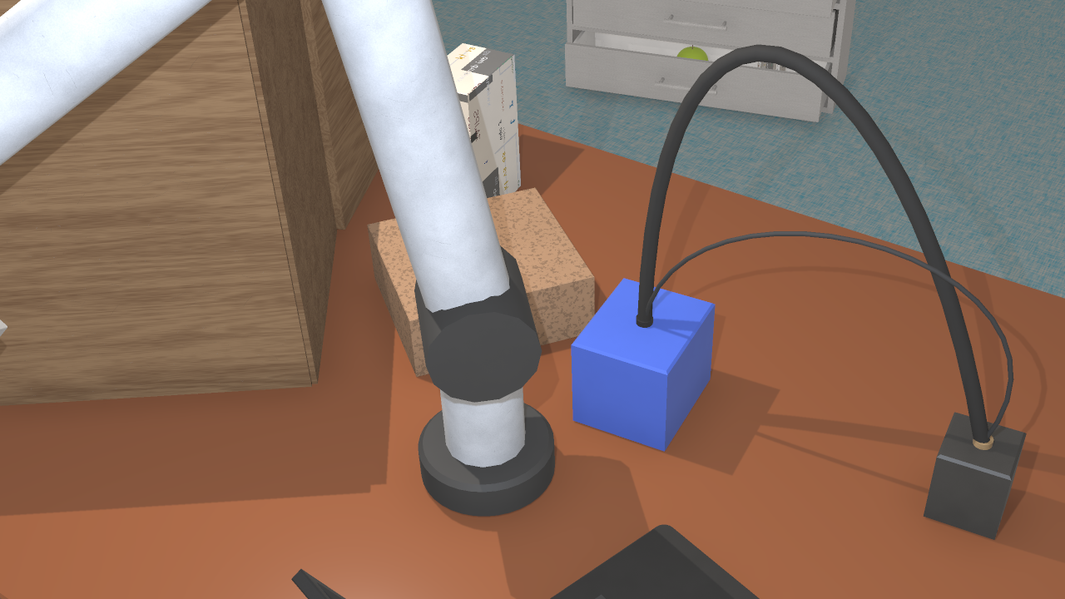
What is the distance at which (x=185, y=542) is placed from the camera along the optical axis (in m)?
0.966

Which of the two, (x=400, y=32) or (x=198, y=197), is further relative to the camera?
(x=198, y=197)

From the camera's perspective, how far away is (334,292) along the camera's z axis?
3.979ft

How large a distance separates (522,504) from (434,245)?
24.5 cm

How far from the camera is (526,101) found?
116.21 inches

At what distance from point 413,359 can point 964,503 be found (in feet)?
1.533

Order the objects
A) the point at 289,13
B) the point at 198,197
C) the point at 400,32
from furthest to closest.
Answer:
the point at 289,13 → the point at 198,197 → the point at 400,32

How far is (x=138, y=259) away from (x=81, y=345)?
0.109 m

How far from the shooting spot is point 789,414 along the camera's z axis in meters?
1.054

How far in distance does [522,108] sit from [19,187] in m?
2.028

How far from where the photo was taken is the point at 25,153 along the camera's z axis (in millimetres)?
948

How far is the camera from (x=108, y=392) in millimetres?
1097

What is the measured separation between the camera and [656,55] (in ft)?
9.335

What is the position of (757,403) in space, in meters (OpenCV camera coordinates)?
(0.192, 0.088, 1.067)

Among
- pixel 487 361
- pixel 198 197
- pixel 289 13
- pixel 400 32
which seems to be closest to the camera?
pixel 400 32

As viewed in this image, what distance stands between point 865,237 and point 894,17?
217.2 centimetres

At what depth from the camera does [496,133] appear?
126.6 centimetres

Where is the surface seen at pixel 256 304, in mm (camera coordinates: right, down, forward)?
(-230, 5, 1047)

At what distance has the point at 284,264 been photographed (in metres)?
1.023

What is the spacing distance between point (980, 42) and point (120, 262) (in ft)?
8.580

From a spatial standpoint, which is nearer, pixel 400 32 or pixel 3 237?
pixel 400 32

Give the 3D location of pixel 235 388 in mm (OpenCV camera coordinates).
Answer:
(-261, 78, 1101)
